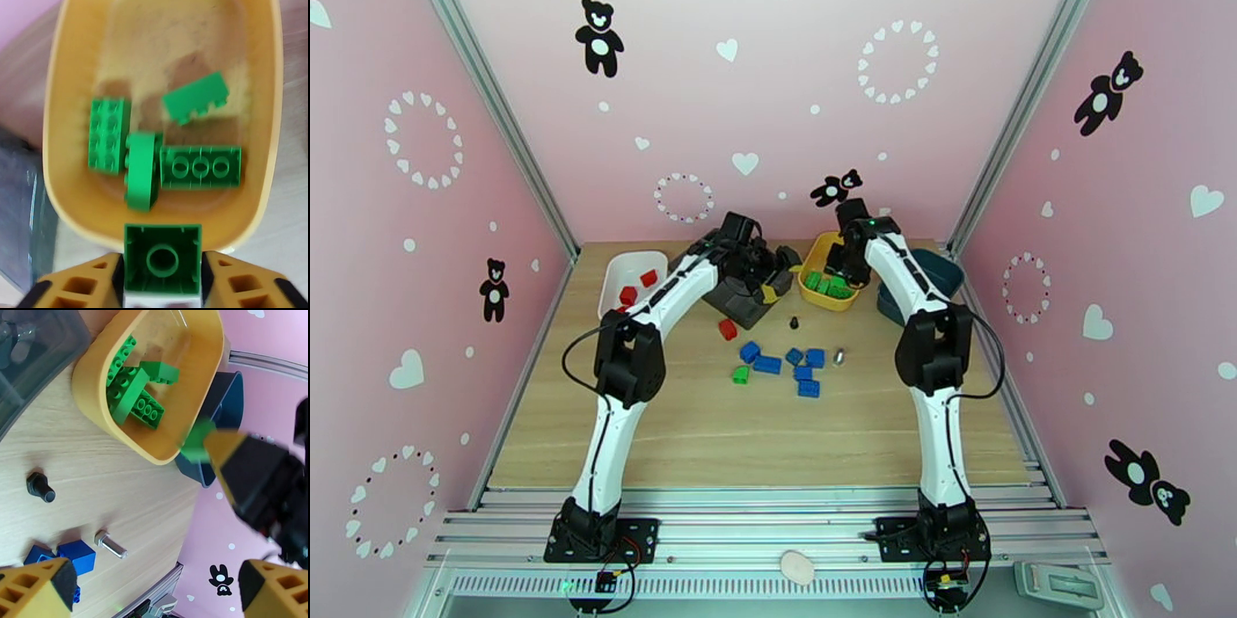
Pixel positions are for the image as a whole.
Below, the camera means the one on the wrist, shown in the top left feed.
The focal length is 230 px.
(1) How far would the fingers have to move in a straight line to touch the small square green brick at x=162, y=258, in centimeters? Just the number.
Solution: 0.2
